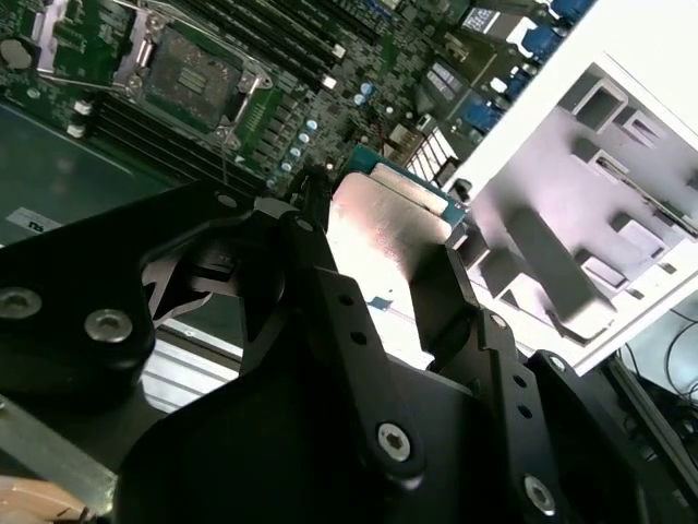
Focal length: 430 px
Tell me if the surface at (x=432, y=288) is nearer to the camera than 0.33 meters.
Yes.
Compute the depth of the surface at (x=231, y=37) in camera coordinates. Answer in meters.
0.306 meters or so.
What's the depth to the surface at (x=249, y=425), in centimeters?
About 6.6 centimeters.
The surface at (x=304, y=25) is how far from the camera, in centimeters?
Its depth is about 30.1 centimeters.
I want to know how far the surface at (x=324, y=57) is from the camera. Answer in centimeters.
31.1 centimeters, roughly.
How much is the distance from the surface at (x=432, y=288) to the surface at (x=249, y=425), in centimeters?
Looks like 9.5 centimeters.
